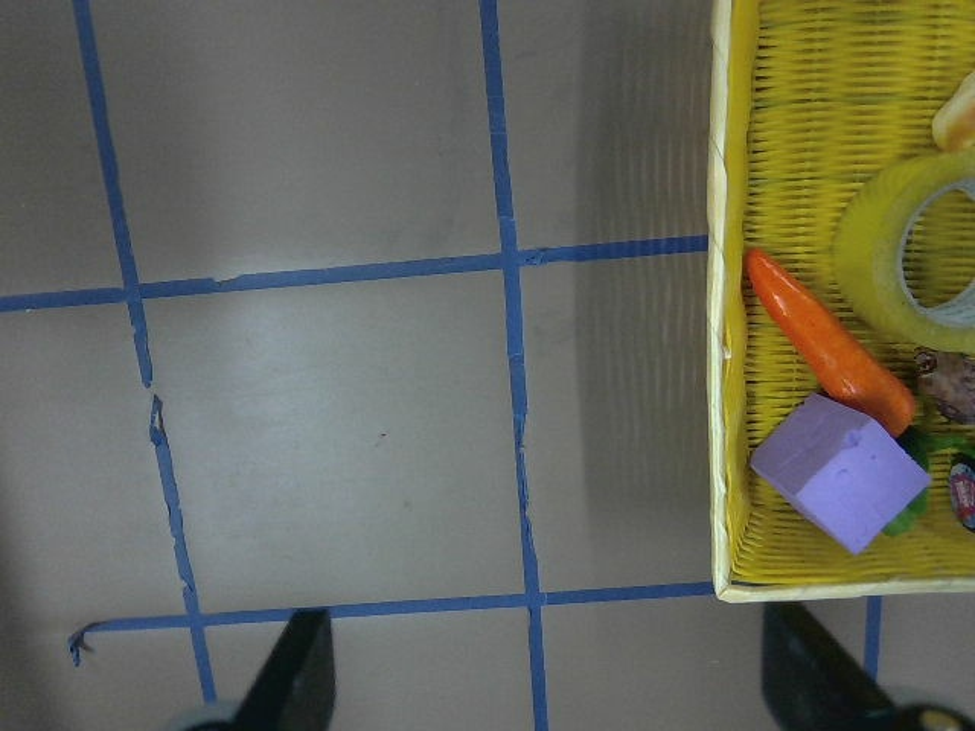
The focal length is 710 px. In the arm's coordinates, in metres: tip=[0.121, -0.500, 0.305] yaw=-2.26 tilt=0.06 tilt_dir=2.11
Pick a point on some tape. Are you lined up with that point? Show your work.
Tape: at (878, 220)
Spot straight below the gripper: (521, 381)
Offset right in the picture ≈ 0.200 m
Offset up in the picture ≈ 0.096 m
Picture right, in the arm's axes = (cos(yaw), sin(yaw)) = (cos(-2.26), sin(-2.26)) = (-0.636, -0.772)
Picture up, in the arm's axes = (-sin(yaw), cos(yaw)) = (0.772, -0.636)
Move = offset right × picture right + offset up × picture up = 0.200 × (-0.636, -0.772) + 0.096 × (0.772, -0.636) = (-0.053, -0.215) m
Target = tip + move = (0.121, -0.500) + (-0.053, -0.215) = (0.068, -0.715) m
Distance to move = √((-0.053)² + (-0.215)²) = 0.221 m
Lined up (within 0.02 m)? 0.221 ≥ 0.02, so no
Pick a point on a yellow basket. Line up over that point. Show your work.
Yellow basket: at (827, 90)
Spot straight below the gripper: (521, 381)
Offset right in the picture ≈ 0.181 m
Offset up in the picture ≈ 0.171 m
Picture right, in the arm's axes = (cos(yaw), sin(yaw)) = (cos(-2.26), sin(-2.26)) = (-0.636, -0.772)
Picture up, in the arm's axes = (-sin(yaw), cos(yaw)) = (0.772, -0.636)
Move = offset right × picture right + offset up × picture up = 0.181 × (-0.636, -0.772) + 0.171 × (0.772, -0.636) = (0.017, -0.248) m
Target = tip + move = (0.121, -0.500) + (0.017, -0.248) = (0.138, -0.748) m
Distance to move = √(0.017² + (-0.248)²) = 0.249 m
Lined up before moving (within 0.02 m)? 0.249 ≥ 0.02, so no
